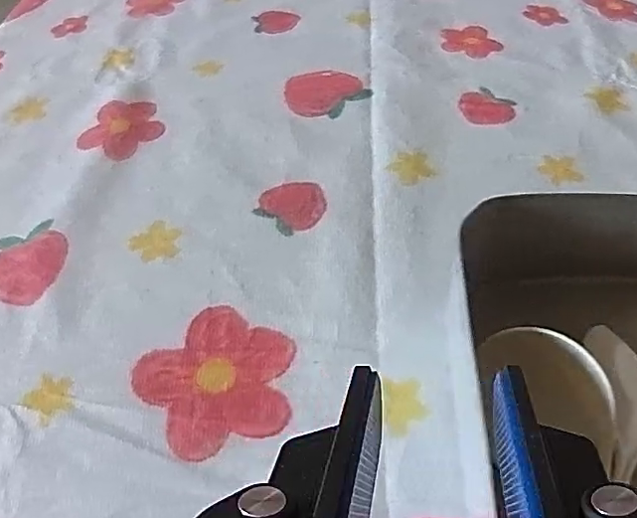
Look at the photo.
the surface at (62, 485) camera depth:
0.22 m
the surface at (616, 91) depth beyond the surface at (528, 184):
0.05 m
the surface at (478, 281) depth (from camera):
0.25 m
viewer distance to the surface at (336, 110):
0.35 m
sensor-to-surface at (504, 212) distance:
0.23 m
